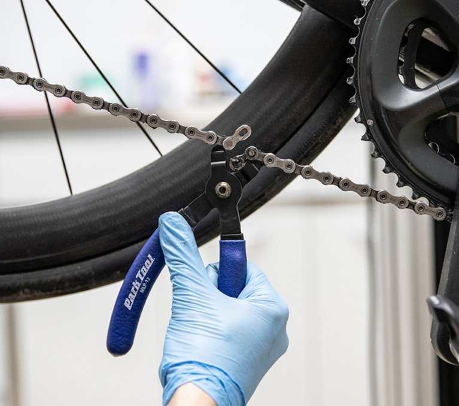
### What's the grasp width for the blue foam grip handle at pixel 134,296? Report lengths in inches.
0.7 inches

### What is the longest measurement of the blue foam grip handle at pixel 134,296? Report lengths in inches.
3.4 inches.

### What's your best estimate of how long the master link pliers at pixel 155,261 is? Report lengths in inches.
Somewhere around 6.0 inches.

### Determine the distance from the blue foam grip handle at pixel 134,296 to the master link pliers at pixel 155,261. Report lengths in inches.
It comes to 1.1 inches.

